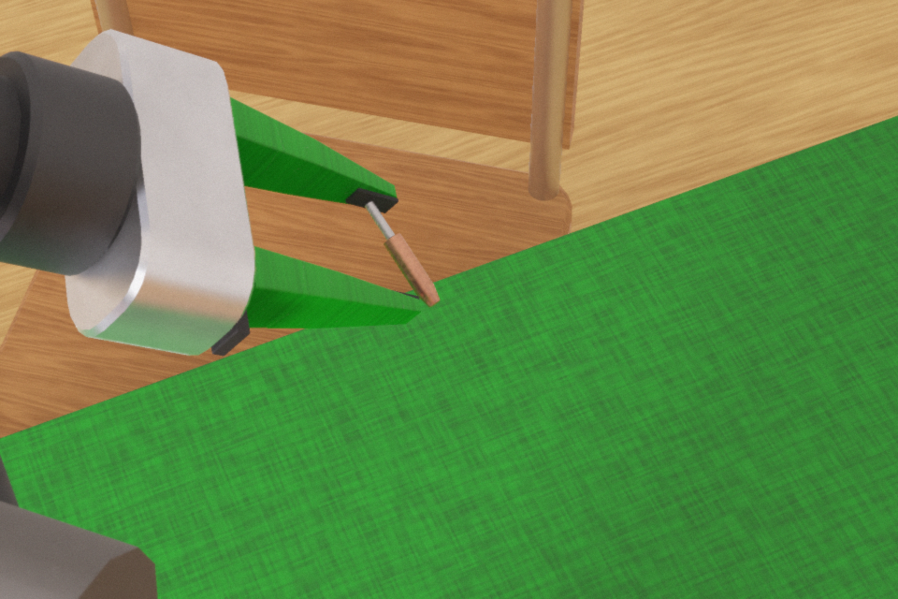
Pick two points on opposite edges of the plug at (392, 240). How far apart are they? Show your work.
Actual size ≈ 5.0 cm
Edges: (368, 203), (434, 303)
Apparent size = √((434 − 368)² + (303 − 203)²) = 120 px
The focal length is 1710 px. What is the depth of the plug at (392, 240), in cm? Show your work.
Distance = focal length × actual size / apparent size = 1710 × 5.0 / 120 = 71.2 cm
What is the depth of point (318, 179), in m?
0.69
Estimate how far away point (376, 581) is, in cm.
85.3
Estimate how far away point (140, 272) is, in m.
0.58
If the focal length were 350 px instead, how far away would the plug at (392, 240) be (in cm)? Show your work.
Distance = focal length × actual size / apparent size = 350 × 5.0 / 120 = 14.6 cm
